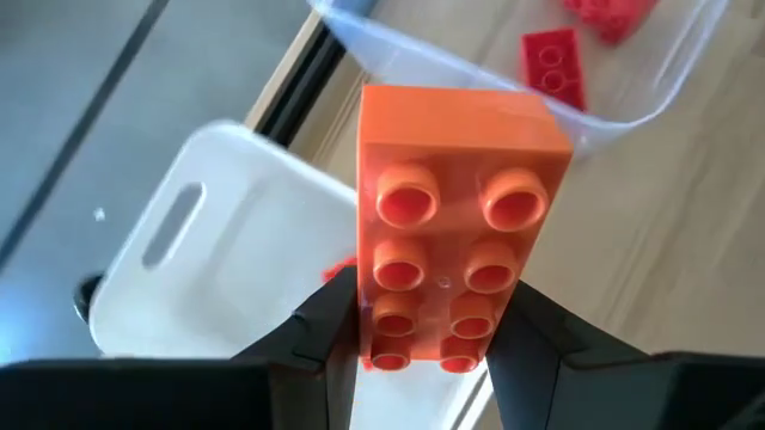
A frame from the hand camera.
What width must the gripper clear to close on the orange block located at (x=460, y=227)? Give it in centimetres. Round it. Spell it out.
three centimetres

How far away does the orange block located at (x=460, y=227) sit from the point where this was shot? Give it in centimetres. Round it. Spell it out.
six centimetres

